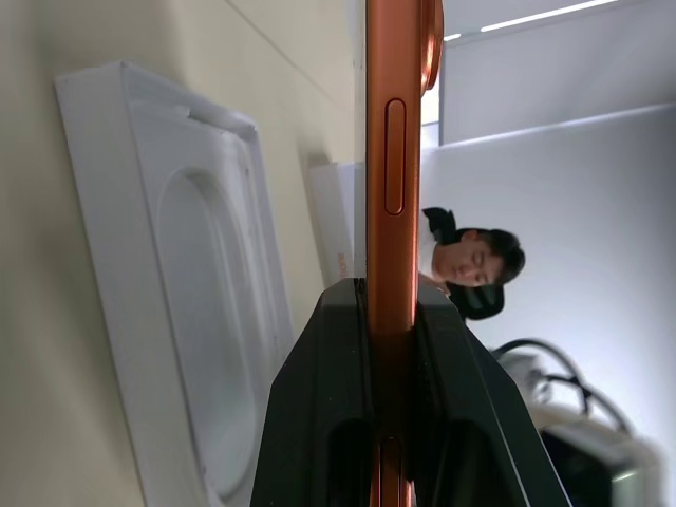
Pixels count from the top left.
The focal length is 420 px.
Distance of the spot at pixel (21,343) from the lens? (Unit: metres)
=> approximately 0.10 m
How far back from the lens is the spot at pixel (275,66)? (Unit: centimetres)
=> approximately 32 cm
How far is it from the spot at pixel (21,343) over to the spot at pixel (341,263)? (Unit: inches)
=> approximately 12 in
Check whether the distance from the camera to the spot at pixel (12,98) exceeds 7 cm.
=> yes
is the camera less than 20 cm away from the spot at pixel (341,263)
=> no
